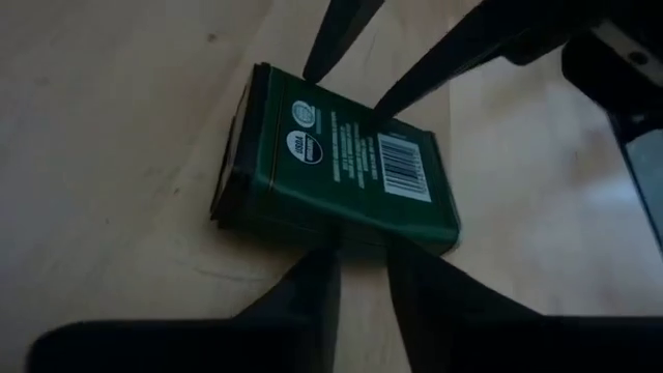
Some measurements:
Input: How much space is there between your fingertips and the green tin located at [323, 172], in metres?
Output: 0.028
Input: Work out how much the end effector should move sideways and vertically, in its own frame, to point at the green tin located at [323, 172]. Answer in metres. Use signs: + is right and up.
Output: -0.013, 0.024
